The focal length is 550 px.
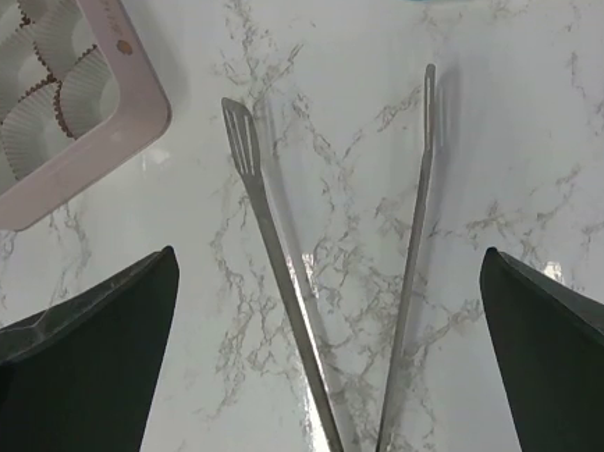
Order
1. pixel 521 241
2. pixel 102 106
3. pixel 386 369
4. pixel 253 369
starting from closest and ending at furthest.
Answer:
pixel 521 241
pixel 386 369
pixel 253 369
pixel 102 106

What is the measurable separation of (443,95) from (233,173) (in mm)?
158

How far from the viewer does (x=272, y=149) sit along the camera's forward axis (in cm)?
38.7

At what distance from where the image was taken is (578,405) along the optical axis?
0.299 ft

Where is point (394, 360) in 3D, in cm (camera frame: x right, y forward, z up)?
(6.0, 35.3, -8.6)

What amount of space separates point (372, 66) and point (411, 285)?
5.88 inches

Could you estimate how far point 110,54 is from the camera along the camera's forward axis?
0.376 m

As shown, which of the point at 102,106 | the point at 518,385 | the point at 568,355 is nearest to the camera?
the point at 568,355

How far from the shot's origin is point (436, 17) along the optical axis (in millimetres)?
348

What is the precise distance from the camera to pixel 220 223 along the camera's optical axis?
39.9cm

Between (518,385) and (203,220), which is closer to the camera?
(518,385)

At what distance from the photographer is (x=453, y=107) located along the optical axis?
343 mm

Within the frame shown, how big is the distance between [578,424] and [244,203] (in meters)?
0.318

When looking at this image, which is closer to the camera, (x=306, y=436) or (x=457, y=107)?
(x=457, y=107)

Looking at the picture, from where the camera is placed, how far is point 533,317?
0.363 ft

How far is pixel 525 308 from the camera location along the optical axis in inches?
4.53

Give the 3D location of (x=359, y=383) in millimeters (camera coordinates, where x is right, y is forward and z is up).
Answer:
(38, 362, -103)

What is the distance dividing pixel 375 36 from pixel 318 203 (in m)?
0.121

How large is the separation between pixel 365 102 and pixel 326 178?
5.8 cm

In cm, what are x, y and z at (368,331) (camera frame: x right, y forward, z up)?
(4.4, 36.0, -6.9)

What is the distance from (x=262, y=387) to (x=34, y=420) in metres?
0.313

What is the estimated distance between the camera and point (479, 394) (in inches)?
13.21

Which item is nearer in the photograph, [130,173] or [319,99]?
[319,99]
